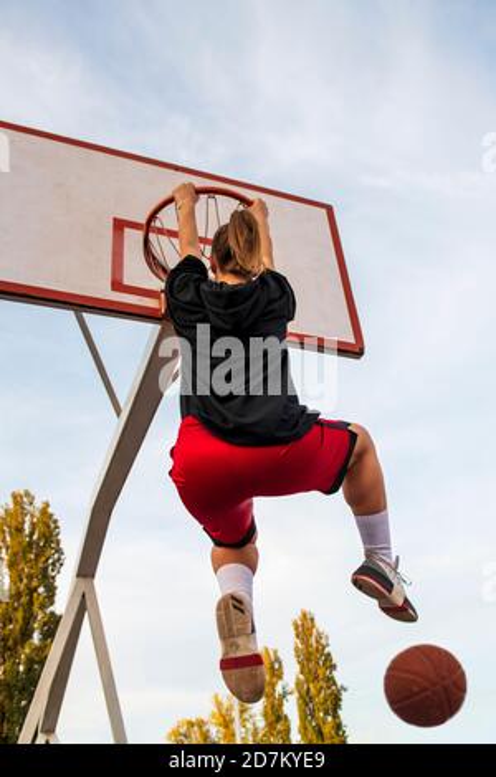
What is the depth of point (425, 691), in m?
2.742
